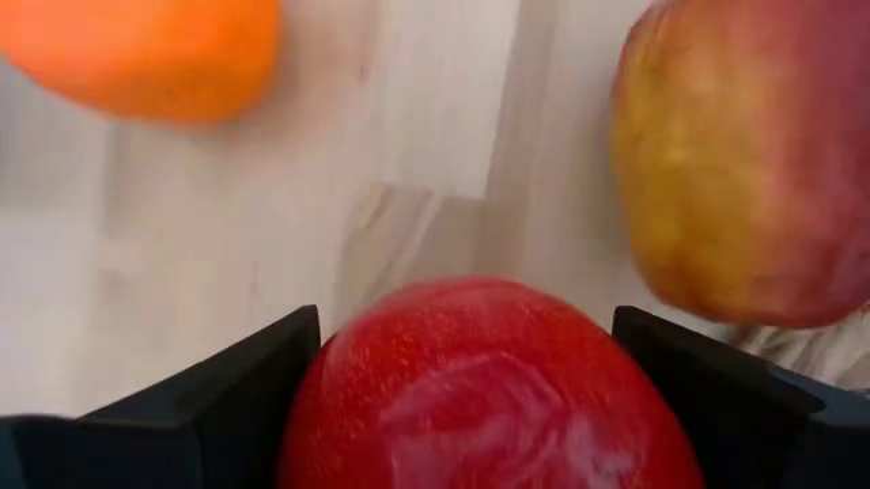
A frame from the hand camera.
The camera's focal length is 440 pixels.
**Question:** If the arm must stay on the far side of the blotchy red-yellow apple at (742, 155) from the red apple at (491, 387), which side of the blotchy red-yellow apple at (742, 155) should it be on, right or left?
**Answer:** right

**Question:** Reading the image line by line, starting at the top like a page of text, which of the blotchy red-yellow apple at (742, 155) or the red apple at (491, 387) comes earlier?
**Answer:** the blotchy red-yellow apple

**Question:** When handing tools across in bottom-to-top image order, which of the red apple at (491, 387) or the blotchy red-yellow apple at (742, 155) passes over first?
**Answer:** the red apple

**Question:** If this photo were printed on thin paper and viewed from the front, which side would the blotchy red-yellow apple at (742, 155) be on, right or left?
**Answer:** right

